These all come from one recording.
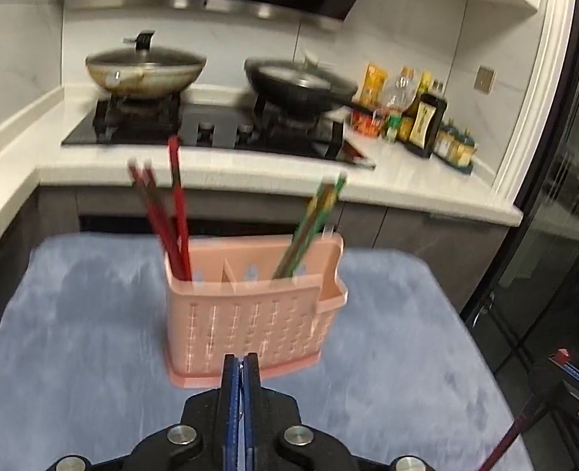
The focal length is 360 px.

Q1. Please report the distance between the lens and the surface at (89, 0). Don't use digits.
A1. thirty-two inches

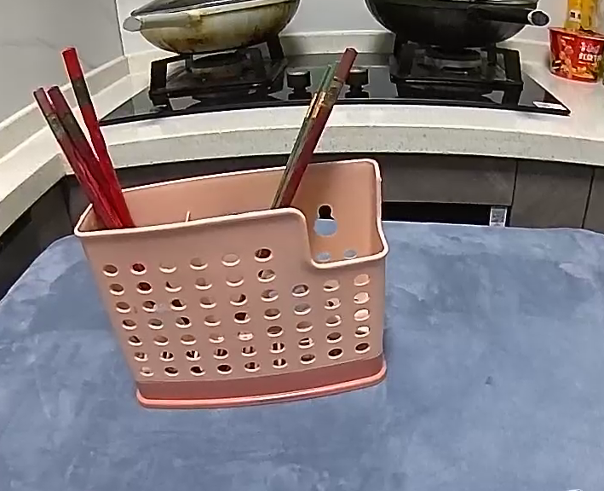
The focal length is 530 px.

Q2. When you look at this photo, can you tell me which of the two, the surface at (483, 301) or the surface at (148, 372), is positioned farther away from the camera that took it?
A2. the surface at (483, 301)

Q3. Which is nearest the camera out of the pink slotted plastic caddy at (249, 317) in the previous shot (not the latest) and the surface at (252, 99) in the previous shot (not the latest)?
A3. the pink slotted plastic caddy at (249, 317) in the previous shot (not the latest)

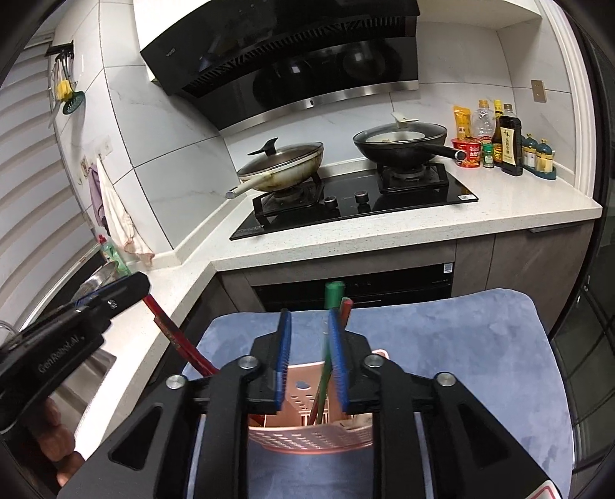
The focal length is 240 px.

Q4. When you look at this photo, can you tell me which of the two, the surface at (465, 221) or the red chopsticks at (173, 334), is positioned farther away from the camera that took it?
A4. the surface at (465, 221)

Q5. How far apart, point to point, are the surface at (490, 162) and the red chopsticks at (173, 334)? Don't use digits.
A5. forty-two inches

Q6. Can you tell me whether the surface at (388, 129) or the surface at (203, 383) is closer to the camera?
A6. the surface at (203, 383)

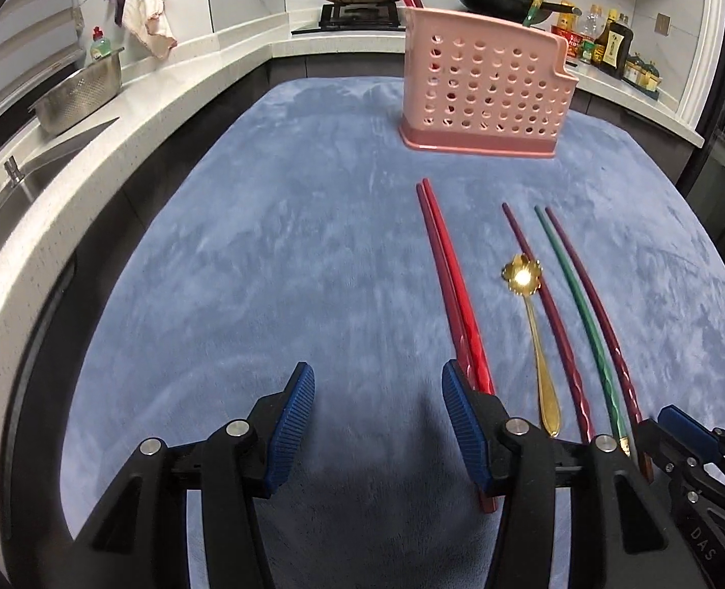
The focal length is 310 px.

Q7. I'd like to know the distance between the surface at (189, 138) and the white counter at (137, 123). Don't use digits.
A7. four inches

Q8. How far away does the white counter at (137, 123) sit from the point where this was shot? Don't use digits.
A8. ten inches

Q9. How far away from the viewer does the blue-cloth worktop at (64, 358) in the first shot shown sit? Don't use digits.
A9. thirteen inches

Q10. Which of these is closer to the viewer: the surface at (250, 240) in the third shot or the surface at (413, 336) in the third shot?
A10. the surface at (413, 336) in the third shot

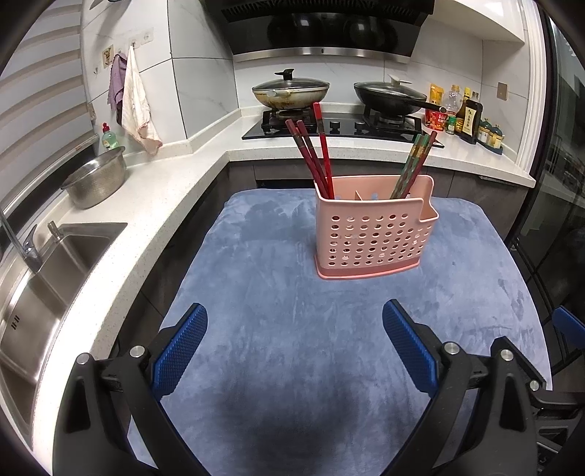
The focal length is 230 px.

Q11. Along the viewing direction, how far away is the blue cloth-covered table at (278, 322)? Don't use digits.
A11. twelve inches

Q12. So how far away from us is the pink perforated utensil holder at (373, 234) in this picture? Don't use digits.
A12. eleven inches

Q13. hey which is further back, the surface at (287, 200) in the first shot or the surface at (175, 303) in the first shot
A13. the surface at (287, 200) in the first shot

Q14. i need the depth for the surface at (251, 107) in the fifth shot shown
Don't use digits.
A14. forty-three inches

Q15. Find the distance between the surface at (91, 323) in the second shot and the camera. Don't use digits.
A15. eighteen inches

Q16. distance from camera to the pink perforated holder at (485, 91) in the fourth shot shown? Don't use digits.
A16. nine inches

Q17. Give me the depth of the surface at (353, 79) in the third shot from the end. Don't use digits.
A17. twenty-eight inches

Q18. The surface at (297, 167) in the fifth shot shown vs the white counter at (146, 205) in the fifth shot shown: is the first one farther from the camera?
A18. yes

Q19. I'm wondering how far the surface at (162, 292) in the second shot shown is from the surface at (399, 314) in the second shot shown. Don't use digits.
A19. eight inches

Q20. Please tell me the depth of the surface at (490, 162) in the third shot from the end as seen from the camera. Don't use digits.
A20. twenty-seven inches

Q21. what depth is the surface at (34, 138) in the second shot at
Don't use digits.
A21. thirty-four inches

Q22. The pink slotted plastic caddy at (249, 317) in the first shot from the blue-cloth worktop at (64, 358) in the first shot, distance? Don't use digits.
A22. nine inches

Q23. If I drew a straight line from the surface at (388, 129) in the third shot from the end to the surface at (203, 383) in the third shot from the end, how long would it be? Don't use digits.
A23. thirty-seven inches

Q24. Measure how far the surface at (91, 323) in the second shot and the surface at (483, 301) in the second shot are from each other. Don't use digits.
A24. fourteen inches

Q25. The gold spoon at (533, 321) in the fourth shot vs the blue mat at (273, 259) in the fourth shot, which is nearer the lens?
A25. the gold spoon

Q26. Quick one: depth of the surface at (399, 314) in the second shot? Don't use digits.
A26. seventeen inches

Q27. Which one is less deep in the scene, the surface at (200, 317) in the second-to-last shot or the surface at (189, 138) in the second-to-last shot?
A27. the surface at (200, 317) in the second-to-last shot

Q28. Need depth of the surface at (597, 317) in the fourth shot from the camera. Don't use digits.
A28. seven inches

